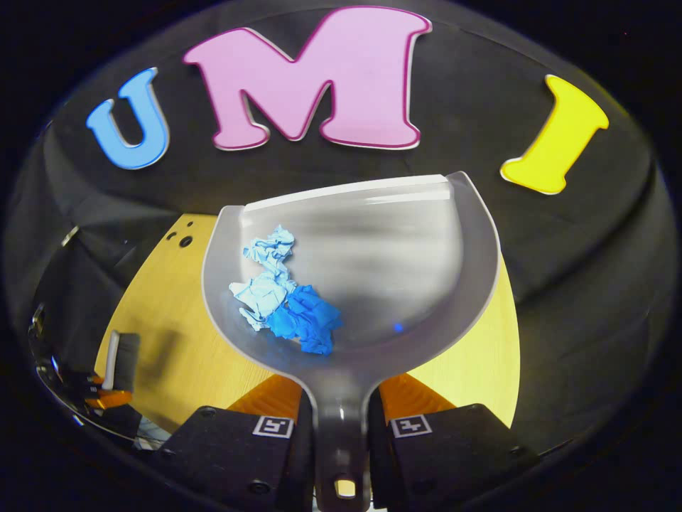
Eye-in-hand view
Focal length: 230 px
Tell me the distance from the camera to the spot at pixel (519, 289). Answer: 635 mm
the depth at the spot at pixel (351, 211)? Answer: 175 mm
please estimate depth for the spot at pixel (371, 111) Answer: 243 mm
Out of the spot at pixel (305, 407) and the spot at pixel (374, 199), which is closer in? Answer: the spot at pixel (305, 407)
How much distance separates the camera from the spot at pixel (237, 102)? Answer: 240 mm
